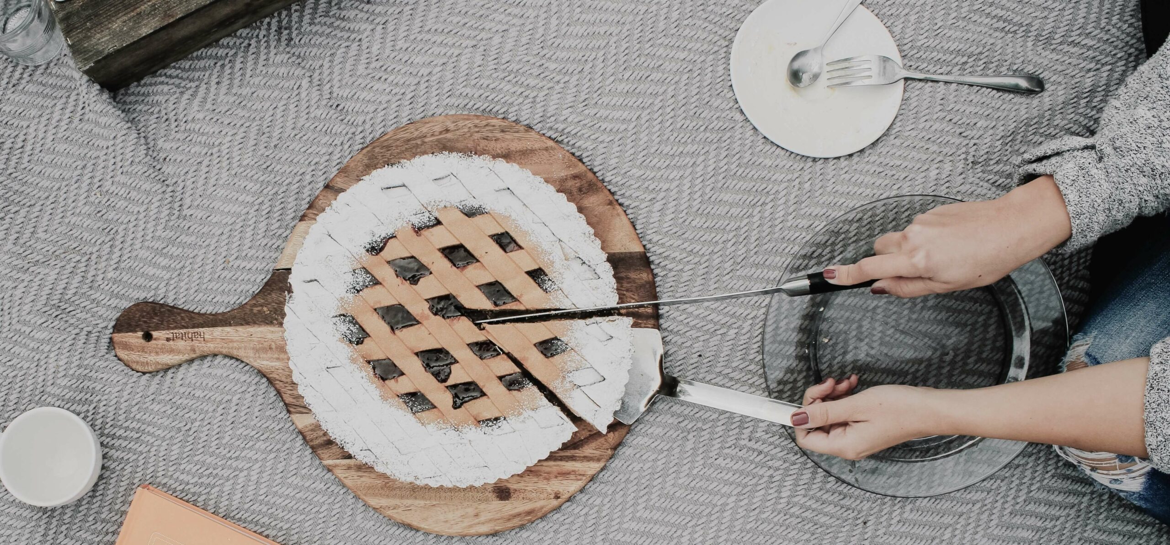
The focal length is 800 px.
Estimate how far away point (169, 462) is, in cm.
72.0
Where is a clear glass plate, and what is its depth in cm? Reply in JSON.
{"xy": [910, 347], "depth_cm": 66.9}
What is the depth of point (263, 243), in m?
0.72
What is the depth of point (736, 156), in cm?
70.9
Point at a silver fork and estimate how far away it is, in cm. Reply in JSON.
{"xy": [895, 72], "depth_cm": 67.4}
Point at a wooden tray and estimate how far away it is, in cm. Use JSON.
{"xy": [266, 331], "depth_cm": 69.0}
